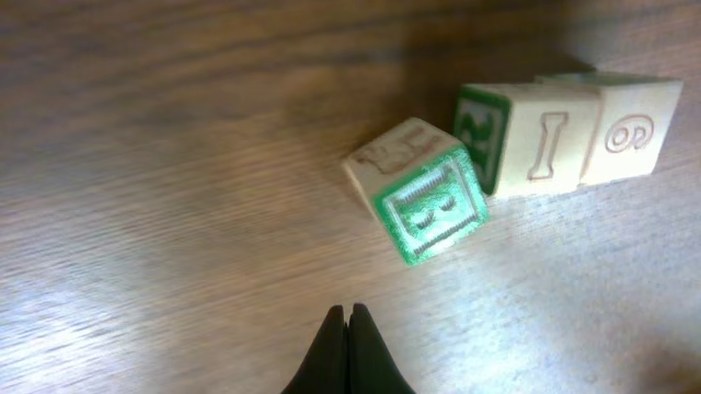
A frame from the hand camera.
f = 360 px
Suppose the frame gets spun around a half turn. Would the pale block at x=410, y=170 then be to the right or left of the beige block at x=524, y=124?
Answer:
right
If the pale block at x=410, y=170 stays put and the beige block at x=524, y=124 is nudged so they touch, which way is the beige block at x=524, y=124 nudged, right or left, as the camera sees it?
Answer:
left
